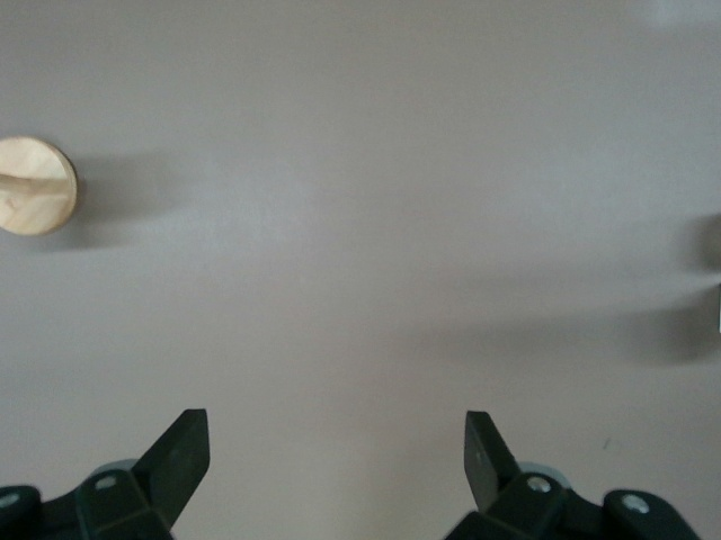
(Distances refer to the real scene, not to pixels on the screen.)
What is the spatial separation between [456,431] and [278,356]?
0.276 metres

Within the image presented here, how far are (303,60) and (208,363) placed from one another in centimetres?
43.8

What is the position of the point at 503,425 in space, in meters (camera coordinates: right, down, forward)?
(0.200, 0.217, 0.624)

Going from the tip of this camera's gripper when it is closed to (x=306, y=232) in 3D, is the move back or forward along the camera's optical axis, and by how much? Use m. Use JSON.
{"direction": "forward", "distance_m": 0.437}

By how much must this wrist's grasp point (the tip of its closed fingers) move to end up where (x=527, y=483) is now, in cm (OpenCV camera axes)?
(5.1, -1.1, -5.8)

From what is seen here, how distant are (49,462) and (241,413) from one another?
0.962ft

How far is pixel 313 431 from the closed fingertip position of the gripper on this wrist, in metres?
0.492

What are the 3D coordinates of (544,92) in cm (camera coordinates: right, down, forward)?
(24.4, -24.6, 58.5)

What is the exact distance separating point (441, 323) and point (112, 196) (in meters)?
0.488

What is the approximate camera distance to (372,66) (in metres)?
0.582

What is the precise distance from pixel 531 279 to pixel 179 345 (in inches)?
19.76

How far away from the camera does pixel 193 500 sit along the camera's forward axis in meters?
0.635

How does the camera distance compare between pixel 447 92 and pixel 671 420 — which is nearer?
pixel 447 92

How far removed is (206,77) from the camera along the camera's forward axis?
58.3 cm

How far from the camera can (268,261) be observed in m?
0.604

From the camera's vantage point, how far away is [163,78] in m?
0.584

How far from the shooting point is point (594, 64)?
582 mm

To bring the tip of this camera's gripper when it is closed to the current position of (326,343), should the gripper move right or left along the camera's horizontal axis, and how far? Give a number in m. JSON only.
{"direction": "left", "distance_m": 0.043}

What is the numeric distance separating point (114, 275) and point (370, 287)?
358 millimetres

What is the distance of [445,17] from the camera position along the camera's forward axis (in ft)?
1.893

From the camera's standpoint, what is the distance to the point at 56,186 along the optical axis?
1.922 feet

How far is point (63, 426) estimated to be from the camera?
0.625 metres

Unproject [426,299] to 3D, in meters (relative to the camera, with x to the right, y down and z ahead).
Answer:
(0.087, 0.035, 0.609)
